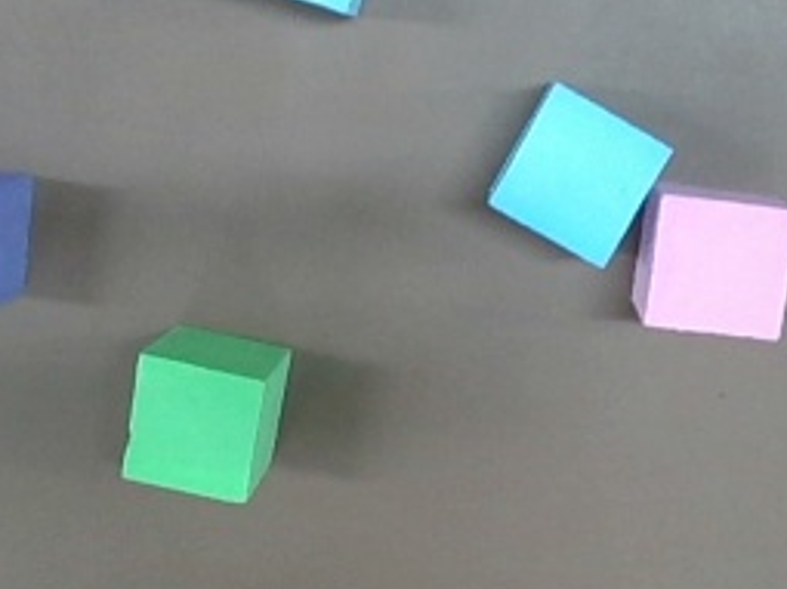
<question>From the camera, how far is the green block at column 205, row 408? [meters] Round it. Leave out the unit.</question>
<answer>0.53</answer>
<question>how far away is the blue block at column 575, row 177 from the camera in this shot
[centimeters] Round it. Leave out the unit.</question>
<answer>52</answer>
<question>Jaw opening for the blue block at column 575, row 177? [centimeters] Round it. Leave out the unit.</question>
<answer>6</answer>
